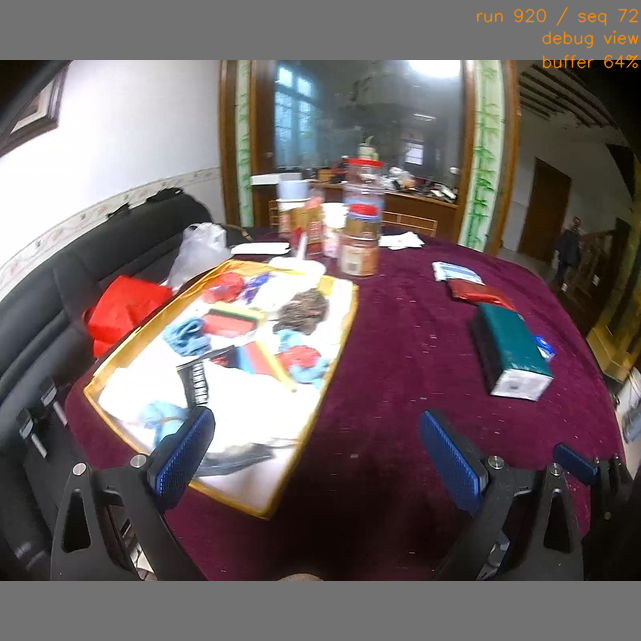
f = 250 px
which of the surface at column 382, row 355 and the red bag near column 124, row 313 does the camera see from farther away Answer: the red bag near column 124, row 313
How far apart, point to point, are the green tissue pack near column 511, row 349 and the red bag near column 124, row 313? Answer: 94.0 cm
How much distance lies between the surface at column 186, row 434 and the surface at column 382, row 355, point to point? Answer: 25.9 cm
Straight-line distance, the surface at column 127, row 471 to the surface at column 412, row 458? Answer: 21.9 cm
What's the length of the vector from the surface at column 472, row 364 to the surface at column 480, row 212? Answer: 130.8 cm
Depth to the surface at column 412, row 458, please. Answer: 19.5 cm
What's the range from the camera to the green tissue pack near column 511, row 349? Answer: 23.3 cm
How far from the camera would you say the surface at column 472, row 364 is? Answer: 28.7 cm
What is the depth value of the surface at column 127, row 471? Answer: 5.3 cm
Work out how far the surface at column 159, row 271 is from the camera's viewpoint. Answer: 97.7 cm
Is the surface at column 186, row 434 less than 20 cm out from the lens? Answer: yes
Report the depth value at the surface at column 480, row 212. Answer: 106.4 cm
